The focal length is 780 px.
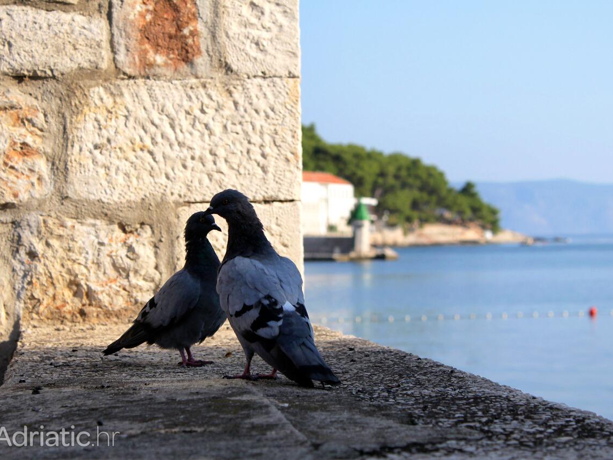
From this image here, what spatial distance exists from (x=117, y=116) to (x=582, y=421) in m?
2.37

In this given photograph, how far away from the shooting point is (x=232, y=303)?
7.98 feet

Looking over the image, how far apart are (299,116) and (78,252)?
1.17m

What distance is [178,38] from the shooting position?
3456 mm

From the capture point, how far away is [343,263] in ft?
236

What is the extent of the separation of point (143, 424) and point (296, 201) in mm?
1958

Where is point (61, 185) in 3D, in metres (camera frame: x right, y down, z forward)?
(-1.06, -0.19, 3.35)

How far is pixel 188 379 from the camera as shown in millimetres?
2416

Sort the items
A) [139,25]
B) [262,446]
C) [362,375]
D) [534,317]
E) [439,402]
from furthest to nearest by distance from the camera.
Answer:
[534,317] > [139,25] > [362,375] > [439,402] > [262,446]

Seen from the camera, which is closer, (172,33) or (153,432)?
(153,432)

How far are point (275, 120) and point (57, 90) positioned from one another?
962 mm

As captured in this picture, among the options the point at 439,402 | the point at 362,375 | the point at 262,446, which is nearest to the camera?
the point at 262,446

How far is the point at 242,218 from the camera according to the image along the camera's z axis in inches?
105

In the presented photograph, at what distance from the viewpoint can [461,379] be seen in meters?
2.35

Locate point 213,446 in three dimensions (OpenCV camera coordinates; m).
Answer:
(-0.19, 0.44, 1.58)

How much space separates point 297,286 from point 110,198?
4.18ft

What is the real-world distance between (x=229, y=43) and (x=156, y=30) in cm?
32

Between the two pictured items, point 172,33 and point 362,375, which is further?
point 172,33

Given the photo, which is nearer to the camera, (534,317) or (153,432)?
(153,432)

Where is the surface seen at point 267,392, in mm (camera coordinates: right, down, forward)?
(-108, 450, 2159)

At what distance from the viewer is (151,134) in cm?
345

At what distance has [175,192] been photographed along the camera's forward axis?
3.47 m

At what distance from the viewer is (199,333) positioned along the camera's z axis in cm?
283
